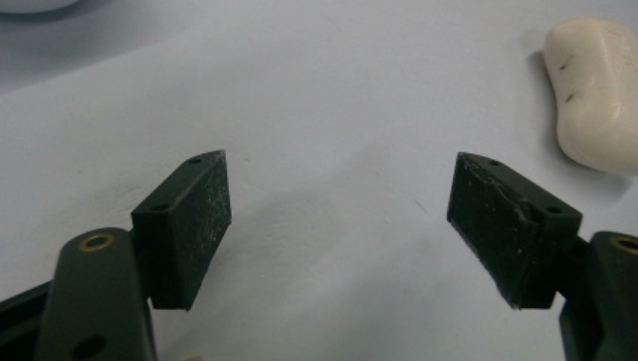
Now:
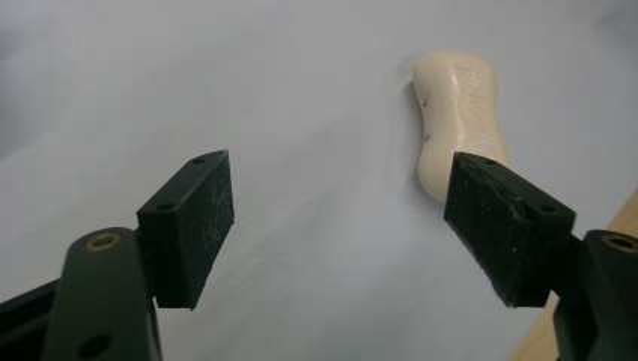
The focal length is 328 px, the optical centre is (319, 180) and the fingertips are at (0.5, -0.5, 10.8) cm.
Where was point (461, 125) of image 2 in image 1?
[617, 83]
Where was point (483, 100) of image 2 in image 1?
[637, 64]
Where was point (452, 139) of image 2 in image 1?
[607, 96]
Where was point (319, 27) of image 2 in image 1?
out of view
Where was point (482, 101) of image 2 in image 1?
[634, 64]
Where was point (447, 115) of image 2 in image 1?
[597, 73]
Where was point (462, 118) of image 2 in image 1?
[617, 76]
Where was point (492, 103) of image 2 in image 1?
out of view
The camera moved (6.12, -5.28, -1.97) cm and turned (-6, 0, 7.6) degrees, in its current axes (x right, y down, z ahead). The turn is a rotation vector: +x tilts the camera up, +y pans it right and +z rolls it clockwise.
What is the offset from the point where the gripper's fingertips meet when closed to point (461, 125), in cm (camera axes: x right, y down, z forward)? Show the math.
In image 1: (617, 83)
Lens distortion: small
Corrected for the turn = (617, 83) rotated by (6, 0, -7.6) degrees = (612, 3)
Disparity in x = 612 - 461 = 151 px
Pixels from centre = 612 - 319 = 293 px
Depth = (focal length · move right - pixels from centre · move ahead) / disparity = (328 · 6.12 - 293 · (-1.97)) / 151 = (2007.36 - (-577.21)) / 151 = 2584.57 / 151 = 17.1 cm
Right of the camera = (x - centre x) · depth / focal length = (461 - 319) · 17.1 / 328 = 7.4 cm
Down from the camera = (y - centre y) · depth / focal length = (125 - 180) · 17.1 / 328 = -2.9 cm
Offset = (right, down, depth) - fingertips = (7.4, -2.9, 17.1) - (0.5, -0.5, 10.8) = (6.9, -2.4, 6.3) cm
Between the fingers? no
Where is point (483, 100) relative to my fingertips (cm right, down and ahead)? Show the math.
In image 1: (637, 64)
Lens distortion: small
Corrected for the turn = (637, 64) rotated by (6, 0, -7.6) degrees = (632, -20)
Disparity in x = 632 - 483 = 149 px
Pixels from centre = 632 - 319 = 313 px
Depth = (focal length · move right - pixels from centre · move ahead) / disparity = (328 · 6.12 - 313 · (-1.97)) / 149 = (2007.36 - (-616.61)) / 149 = 2623.97 / 149 = 17.6 cm
Right of the camera ≈ 8.9 cm
Down from the camera ≈ -4.4 cm
Offset = (right, down, depth) - fingertips = (8.9, -4.4, 17.6) - (0.5, -0.5, 10.8) = (8.4, -3.9, 6.8) cm
Between the fingers? no
